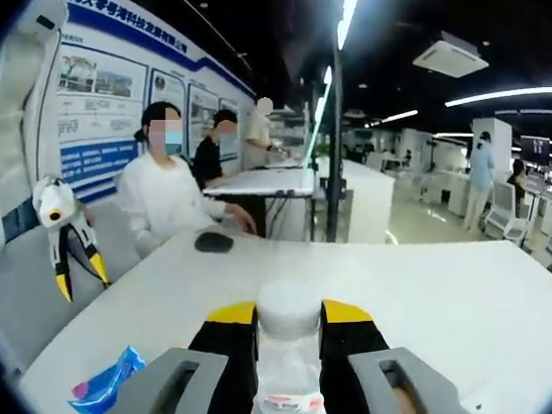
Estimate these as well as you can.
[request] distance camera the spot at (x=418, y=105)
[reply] 380.3 cm
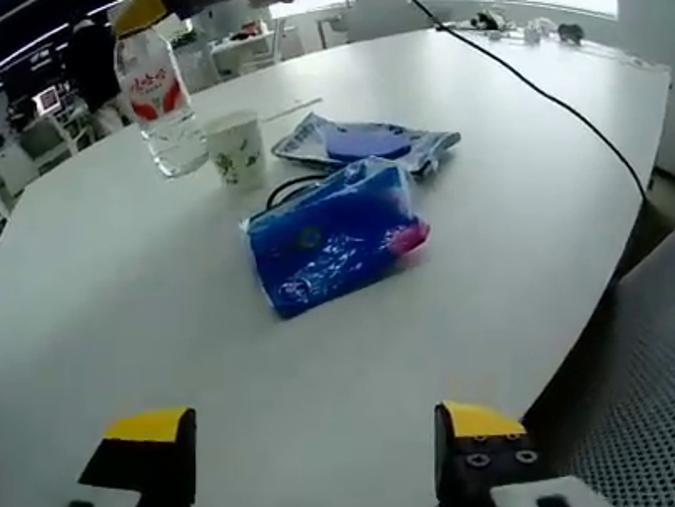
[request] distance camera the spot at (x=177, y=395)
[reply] 20.3 cm
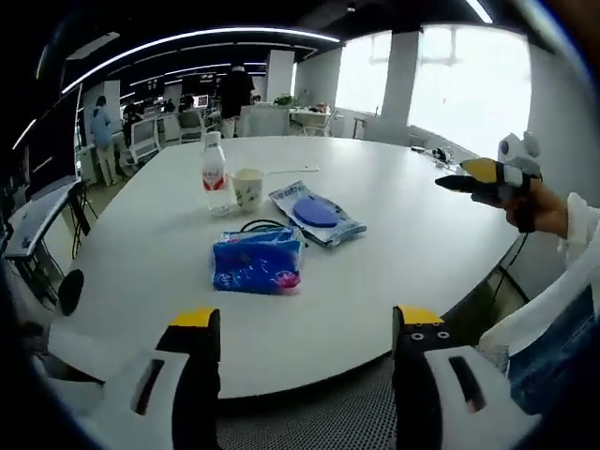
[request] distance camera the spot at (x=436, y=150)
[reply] 142.1 cm
